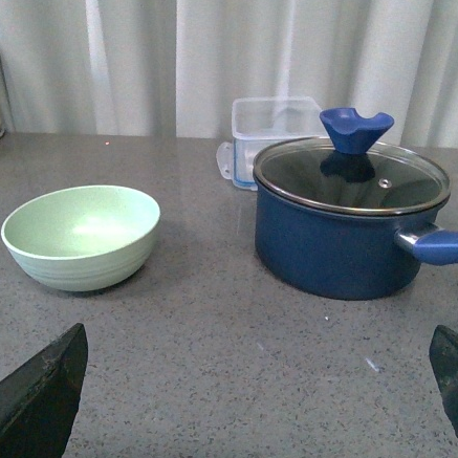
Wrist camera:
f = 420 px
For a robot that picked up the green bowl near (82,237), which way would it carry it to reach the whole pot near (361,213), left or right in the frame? right
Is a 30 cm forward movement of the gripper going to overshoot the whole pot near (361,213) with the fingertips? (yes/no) yes
